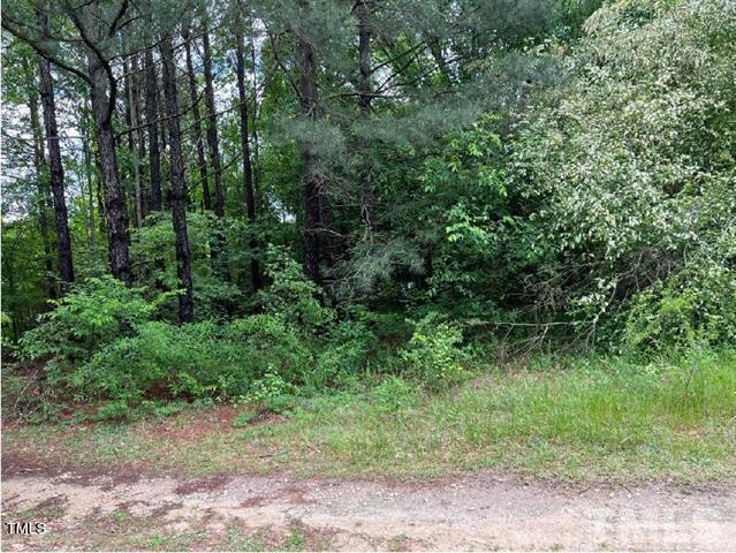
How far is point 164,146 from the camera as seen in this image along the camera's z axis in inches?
595

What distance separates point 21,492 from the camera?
3.82 metres

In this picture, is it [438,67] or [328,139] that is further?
[438,67]

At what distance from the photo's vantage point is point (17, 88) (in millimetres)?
11859

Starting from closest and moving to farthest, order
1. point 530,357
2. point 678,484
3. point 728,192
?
1. point 678,484
2. point 728,192
3. point 530,357

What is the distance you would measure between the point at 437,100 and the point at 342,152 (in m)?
1.89

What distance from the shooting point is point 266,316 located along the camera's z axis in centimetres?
729

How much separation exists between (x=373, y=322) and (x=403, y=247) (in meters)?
1.75

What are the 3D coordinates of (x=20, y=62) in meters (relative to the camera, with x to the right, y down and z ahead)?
(-8.05, -4.94, 11.27)

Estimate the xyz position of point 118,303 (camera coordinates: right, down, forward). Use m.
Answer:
(-3.04, 0.33, 5.93)

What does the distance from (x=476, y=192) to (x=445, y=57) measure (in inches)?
166

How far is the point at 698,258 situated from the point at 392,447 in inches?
168

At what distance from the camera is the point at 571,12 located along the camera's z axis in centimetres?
1005

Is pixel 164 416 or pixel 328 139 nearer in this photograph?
pixel 164 416

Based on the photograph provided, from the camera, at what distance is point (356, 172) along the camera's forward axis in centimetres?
811

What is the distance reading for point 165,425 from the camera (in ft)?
17.2

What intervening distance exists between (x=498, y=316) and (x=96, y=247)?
12223 millimetres

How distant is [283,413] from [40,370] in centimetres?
396

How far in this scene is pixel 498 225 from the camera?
7.21 meters

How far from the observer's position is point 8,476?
4.16 m

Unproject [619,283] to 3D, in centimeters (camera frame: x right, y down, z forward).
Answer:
(353, 11, 684)

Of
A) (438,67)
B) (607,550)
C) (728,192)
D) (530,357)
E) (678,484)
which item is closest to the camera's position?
(607,550)

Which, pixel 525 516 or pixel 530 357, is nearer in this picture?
pixel 525 516
